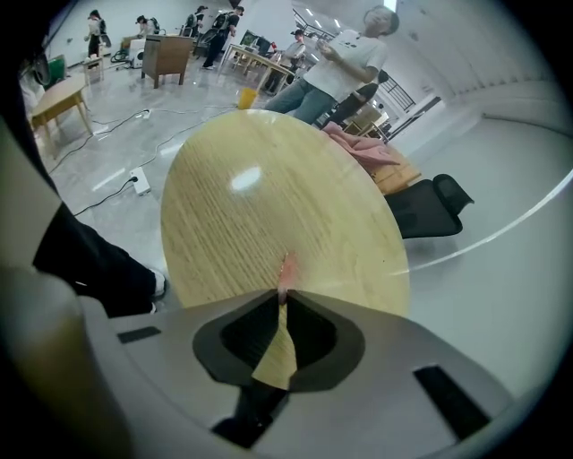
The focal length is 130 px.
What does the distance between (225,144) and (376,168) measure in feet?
4.601

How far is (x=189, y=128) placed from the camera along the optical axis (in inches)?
44.44

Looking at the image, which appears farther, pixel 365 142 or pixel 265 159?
pixel 365 142

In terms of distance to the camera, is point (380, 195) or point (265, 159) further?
point (380, 195)

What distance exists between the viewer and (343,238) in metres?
0.198

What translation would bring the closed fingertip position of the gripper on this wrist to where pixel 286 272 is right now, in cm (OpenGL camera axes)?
(0.8, 0.3, -3.1)

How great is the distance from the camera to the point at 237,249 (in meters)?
0.115

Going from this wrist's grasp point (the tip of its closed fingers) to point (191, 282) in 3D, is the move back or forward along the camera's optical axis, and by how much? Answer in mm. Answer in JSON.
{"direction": "back", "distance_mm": 21}

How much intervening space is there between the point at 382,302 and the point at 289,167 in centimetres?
28.2

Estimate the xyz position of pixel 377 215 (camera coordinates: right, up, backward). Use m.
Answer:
(0.245, 0.023, -0.318)

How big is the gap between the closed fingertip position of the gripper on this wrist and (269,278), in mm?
21

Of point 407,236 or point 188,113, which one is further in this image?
point 188,113

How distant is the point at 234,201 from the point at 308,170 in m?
0.152

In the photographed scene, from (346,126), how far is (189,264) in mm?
3986

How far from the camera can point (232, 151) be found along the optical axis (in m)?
0.159

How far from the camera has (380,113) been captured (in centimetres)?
236.6

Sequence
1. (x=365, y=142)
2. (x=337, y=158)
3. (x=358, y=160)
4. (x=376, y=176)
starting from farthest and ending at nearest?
1. (x=376, y=176)
2. (x=365, y=142)
3. (x=358, y=160)
4. (x=337, y=158)

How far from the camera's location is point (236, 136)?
0.176 m

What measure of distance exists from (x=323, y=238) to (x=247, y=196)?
110mm

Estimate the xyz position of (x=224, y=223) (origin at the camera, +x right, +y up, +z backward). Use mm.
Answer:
(-56, 1, -118)

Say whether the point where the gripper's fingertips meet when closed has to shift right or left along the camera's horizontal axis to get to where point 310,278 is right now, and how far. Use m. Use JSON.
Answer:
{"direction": "right", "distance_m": 0.034}

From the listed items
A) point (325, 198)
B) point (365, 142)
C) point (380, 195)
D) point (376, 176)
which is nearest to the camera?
point (325, 198)

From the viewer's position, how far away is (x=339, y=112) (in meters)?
1.728

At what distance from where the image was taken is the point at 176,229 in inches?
3.70

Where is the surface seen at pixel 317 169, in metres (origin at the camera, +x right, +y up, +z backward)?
(0.063, 0.105, -0.248)

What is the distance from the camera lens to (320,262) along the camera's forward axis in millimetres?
157

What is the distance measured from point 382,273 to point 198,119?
2.110 m
